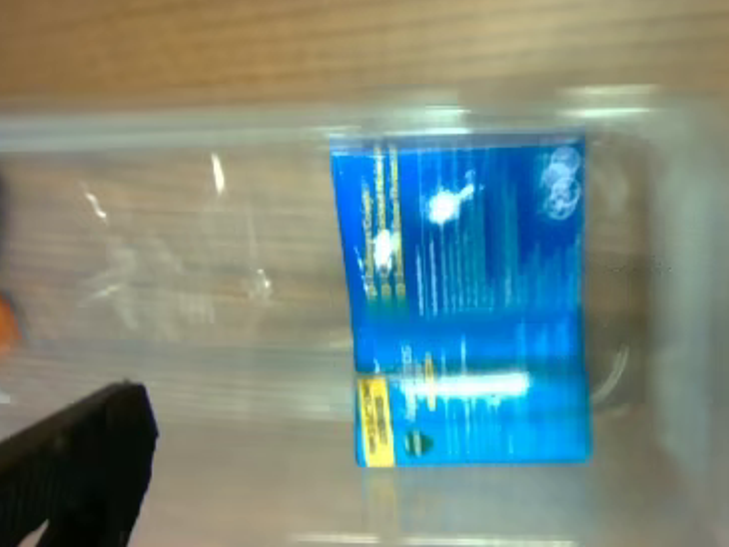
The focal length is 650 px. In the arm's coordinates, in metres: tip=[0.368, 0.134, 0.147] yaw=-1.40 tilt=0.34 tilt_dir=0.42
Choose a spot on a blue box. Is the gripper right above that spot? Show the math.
Blue box: at (460, 208)
Spot straight below the gripper: (483, 258)
Gap right in the image ≈ -0.007 m
Gap up in the image ≈ 0.015 m
Image right, in the arm's axes = (cos(yaw), sin(yaw)) = (cos(-1.40), sin(-1.40)) = (0.170, -0.985)
Image up, in the arm's axes = (-sin(yaw), cos(yaw)) = (0.985, 0.170)
Move = gap right * image right + gap up * image up = -0.007 * (0.170, -0.985) + 0.015 * (0.985, 0.170) = (0.014, 0.009) m
New position = tip + move = (0.368, 0.134) + (0.014, 0.009) = (0.382, 0.143) m
Distance to move = sqrt(0.014^2 + 0.009^2) = 0.017 m
Lined up (within 0.02 m)? 0.017 < 0.02, so yes
